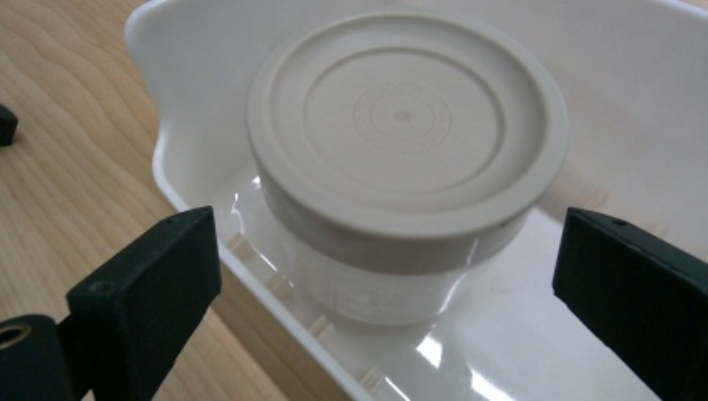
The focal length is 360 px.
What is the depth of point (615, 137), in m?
0.145
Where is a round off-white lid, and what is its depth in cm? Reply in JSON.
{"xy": [406, 109], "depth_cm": 9.9}
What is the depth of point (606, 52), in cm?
13.3
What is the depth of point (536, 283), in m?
0.156
